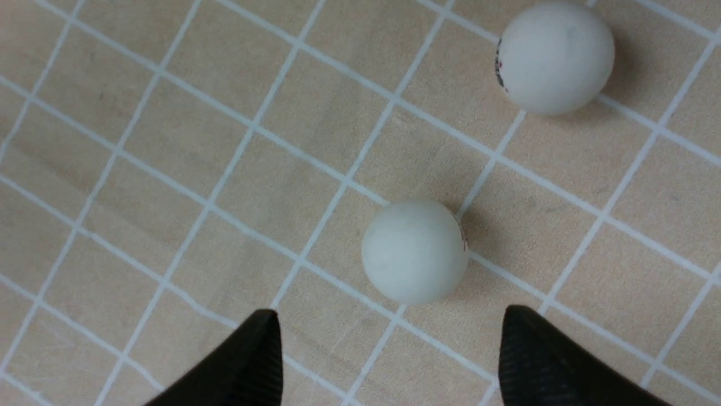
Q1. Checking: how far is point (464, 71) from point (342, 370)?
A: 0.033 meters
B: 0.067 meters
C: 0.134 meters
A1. C

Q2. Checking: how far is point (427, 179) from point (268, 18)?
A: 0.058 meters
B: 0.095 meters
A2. B

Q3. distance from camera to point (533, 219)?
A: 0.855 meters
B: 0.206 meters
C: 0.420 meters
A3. B

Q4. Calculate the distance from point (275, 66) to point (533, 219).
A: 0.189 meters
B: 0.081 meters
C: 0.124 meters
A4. C

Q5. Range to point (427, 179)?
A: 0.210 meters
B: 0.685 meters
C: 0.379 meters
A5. A

